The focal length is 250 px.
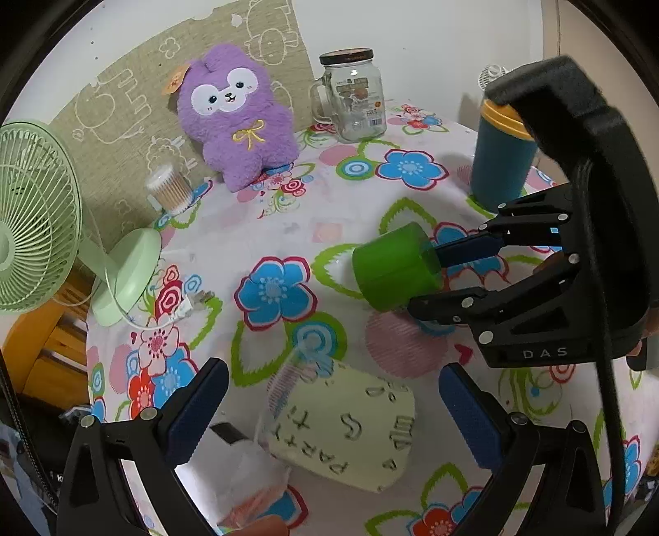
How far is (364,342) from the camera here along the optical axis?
0.184 meters

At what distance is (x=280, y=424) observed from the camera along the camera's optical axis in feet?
0.331

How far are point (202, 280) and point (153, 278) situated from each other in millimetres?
99

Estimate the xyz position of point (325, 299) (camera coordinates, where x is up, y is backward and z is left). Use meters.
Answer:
(-0.010, -0.208, 0.005)

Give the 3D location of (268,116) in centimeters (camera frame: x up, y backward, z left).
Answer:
(22.3, -26.9, 8.3)

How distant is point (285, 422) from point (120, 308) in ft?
0.998

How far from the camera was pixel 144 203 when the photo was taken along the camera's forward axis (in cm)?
32.7

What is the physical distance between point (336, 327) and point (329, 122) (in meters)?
0.304

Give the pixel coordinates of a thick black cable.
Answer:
(613, 412)

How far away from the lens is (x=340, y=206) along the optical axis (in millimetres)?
261

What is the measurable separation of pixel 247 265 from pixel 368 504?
0.236m

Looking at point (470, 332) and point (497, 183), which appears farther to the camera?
point (497, 183)

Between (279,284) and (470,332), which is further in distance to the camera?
(279,284)

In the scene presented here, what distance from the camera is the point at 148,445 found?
0.159 feet

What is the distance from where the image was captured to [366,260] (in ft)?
0.526

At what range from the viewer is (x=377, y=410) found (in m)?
0.104

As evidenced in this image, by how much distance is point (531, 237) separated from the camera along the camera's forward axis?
0.123m

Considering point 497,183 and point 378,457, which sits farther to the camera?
point 497,183
